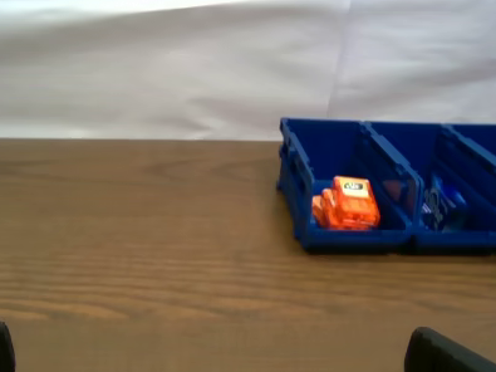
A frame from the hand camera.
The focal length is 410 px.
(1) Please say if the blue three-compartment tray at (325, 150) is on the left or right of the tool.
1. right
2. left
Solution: 1.
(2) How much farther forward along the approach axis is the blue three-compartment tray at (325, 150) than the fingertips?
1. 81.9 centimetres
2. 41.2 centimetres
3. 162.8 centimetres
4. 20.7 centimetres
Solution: 2.
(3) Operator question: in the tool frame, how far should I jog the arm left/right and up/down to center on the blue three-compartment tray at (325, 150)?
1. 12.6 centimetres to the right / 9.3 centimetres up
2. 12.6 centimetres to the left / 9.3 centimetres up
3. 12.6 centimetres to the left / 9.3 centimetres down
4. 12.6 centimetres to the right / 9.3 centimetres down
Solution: 4.
